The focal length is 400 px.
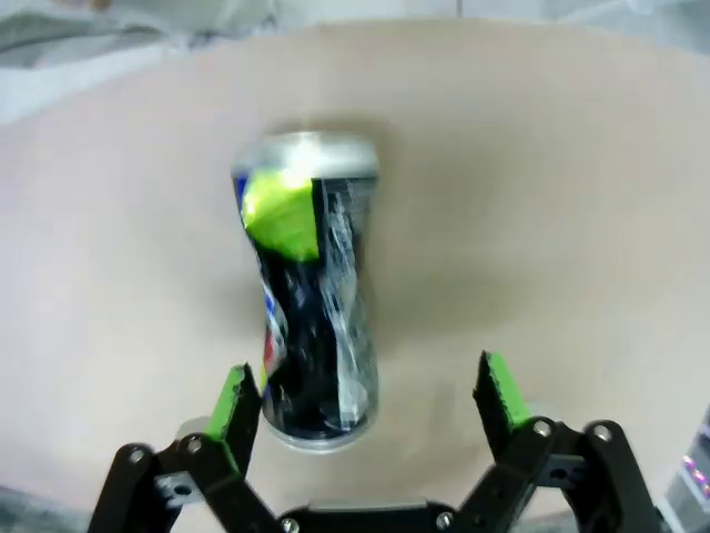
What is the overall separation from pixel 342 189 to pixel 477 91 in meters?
0.080

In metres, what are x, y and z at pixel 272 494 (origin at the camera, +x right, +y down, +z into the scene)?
(-0.054, 0.146, 0.236)

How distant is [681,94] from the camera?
5.56 inches

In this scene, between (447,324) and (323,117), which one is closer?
(323,117)

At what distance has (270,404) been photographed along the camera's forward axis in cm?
15.1

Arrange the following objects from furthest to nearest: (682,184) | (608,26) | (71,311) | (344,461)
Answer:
(344,461), (71,311), (682,184), (608,26)

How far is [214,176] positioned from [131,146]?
4.4 cm

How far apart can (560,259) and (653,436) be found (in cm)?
18.8

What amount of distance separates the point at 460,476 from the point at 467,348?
3.92 inches

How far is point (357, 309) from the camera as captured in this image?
0.142 metres

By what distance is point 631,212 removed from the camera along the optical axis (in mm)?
165

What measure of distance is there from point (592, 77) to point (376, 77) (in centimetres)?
9.8

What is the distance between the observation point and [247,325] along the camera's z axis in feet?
0.617

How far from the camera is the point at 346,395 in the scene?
144mm

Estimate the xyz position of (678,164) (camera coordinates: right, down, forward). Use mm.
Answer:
(167, -56, 155)

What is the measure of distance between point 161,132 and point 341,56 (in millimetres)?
83

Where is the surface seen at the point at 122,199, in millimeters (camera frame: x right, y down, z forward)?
(-107, -34, 165)

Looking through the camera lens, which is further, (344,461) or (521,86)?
(344,461)

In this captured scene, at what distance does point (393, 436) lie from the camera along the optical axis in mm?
214

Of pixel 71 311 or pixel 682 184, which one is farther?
pixel 71 311

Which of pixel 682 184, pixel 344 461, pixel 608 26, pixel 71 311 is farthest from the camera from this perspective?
pixel 344 461

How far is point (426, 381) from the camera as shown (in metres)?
0.199

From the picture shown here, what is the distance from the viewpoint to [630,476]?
2.71 inches
